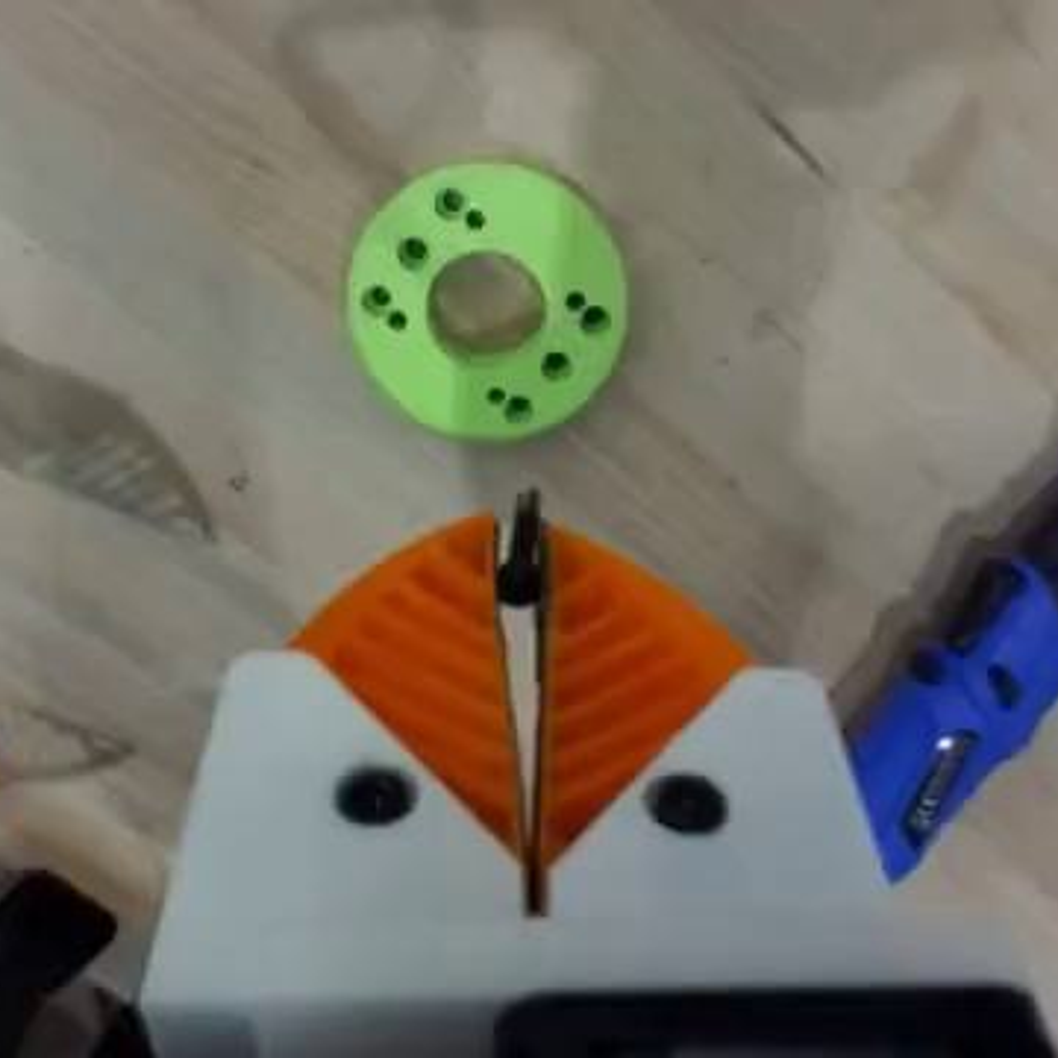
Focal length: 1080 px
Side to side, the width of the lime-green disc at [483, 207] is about 8.7 centimeters.
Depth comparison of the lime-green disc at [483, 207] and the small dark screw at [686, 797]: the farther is the lime-green disc.
